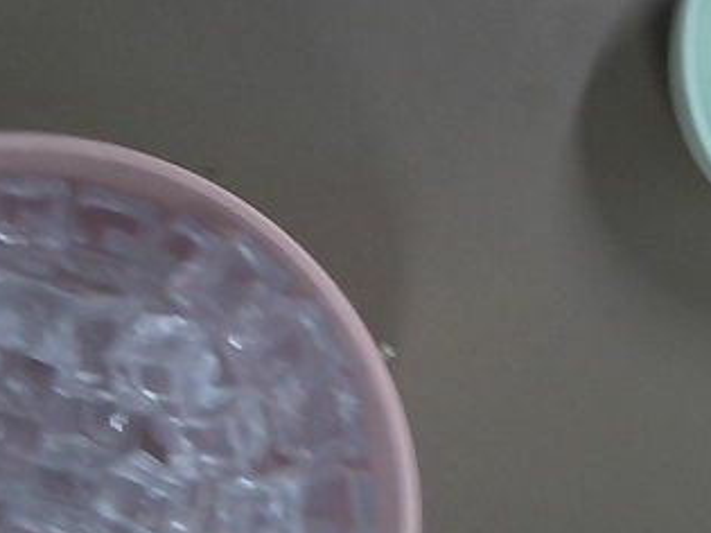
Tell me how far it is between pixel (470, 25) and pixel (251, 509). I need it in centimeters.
17.5 centimetres
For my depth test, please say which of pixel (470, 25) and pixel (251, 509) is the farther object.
Pixel (470, 25)
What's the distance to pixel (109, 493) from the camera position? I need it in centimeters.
30.7 centimetres
